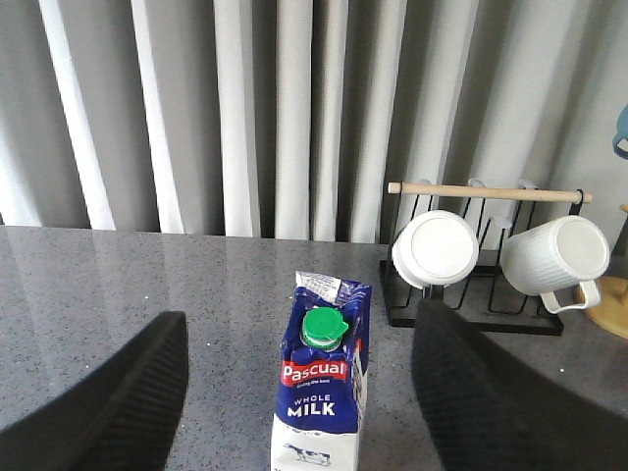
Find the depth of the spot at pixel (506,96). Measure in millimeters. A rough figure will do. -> 668
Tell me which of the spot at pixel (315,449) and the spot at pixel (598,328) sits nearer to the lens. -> spot at pixel (315,449)
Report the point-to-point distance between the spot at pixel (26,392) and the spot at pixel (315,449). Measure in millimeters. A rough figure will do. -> 337
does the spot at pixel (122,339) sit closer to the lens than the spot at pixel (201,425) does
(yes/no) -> no
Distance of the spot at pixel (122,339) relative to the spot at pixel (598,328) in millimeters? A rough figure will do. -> 623
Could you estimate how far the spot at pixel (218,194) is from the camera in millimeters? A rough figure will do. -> 800
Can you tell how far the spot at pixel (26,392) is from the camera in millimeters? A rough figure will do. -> 521
